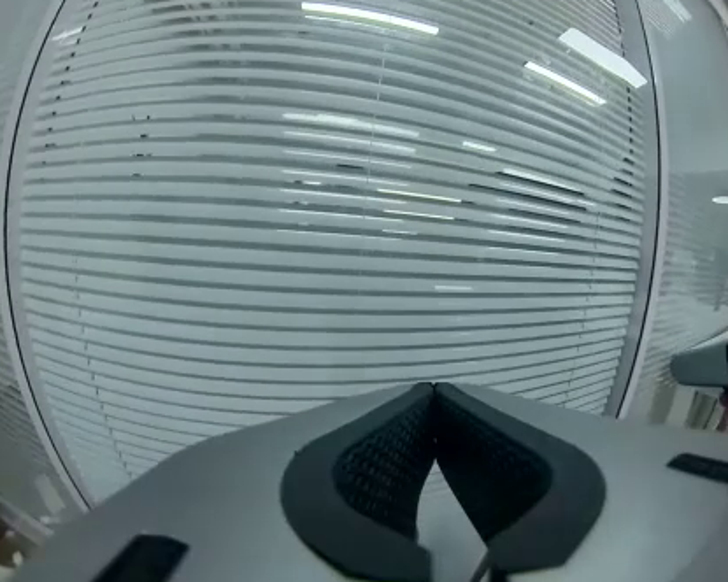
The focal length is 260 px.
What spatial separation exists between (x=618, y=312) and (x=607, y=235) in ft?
0.48

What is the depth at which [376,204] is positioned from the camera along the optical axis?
26.4 centimetres

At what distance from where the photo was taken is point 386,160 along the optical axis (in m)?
0.25

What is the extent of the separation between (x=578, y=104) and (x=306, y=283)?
43.8 cm

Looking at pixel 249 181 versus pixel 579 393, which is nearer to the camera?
pixel 249 181

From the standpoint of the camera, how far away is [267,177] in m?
0.26

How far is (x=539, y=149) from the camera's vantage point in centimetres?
25.2

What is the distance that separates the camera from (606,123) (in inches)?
9.57

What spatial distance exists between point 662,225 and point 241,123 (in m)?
0.67

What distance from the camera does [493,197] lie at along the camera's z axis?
266mm

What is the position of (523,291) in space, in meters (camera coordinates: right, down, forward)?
(0.199, 0.006, 0.294)

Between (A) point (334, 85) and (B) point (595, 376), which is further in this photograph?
(B) point (595, 376)

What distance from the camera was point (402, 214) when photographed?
10.54 inches

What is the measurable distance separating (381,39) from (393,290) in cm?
28.3

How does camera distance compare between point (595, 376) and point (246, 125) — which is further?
point (595, 376)

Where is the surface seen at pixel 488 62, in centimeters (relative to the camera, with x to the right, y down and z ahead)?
(13.5, -28.0, 22.5)

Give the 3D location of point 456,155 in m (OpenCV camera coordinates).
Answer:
(0.097, -0.150, 0.254)

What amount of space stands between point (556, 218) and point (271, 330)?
14.73 inches

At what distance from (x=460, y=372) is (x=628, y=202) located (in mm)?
400

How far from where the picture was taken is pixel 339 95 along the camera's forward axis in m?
0.24

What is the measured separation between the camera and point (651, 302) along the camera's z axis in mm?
310
